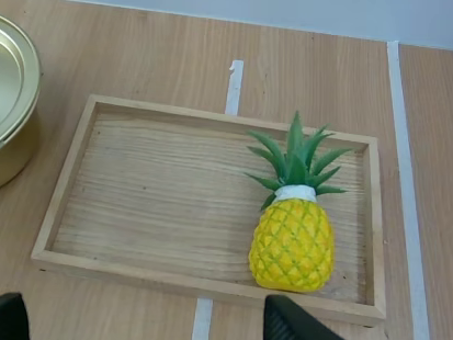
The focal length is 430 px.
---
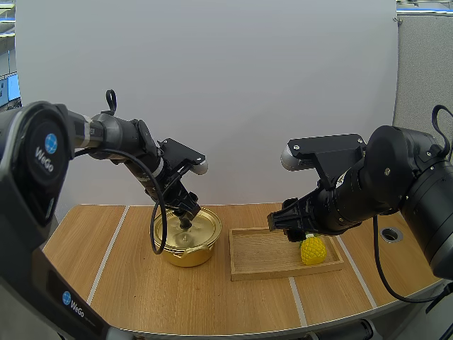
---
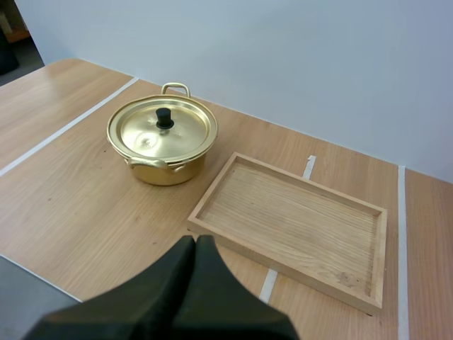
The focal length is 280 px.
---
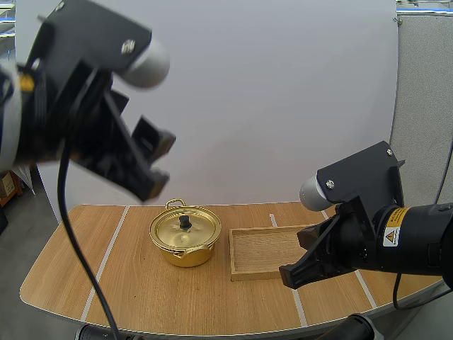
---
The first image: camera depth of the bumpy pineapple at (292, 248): 279 millimetres.
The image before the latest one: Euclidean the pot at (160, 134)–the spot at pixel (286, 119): 274 millimetres.
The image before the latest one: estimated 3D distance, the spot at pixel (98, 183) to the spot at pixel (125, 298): 416 millimetres.
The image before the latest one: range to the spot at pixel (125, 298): 61 millimetres.
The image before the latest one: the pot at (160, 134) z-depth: 412 millimetres.
